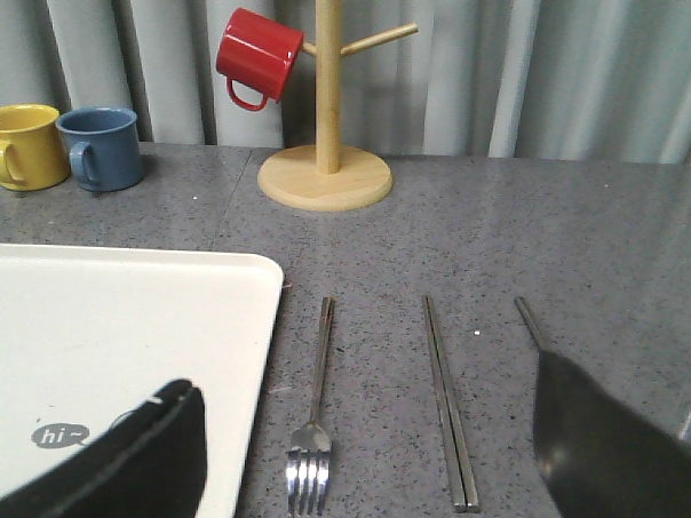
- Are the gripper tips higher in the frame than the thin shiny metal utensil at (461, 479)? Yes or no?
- Yes
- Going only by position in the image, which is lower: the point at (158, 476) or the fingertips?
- The point at (158, 476)
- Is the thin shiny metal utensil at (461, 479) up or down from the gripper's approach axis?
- Down
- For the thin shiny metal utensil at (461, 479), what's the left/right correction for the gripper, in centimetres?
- 5.2 cm right
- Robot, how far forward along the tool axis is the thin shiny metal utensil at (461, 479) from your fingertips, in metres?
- 0.160 m
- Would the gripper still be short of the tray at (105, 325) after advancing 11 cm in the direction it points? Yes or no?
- Yes
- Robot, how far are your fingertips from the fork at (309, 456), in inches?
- 9.0 in
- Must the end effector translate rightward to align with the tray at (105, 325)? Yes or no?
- No
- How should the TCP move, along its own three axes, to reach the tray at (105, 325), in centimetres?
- 19.2 cm left, 11.8 cm down, 27.1 cm forward
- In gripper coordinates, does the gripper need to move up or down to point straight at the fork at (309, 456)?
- Down
